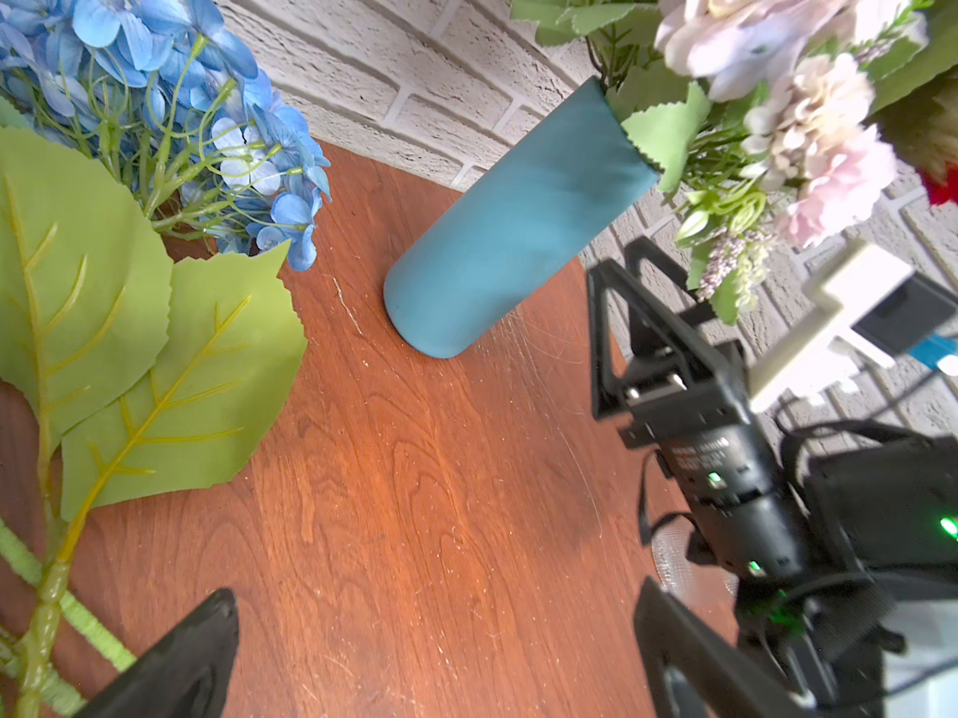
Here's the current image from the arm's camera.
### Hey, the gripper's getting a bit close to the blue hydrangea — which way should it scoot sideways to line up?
left

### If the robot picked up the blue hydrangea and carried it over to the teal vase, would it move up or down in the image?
down

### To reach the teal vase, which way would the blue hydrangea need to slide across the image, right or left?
right

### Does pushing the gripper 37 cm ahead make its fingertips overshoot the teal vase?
yes

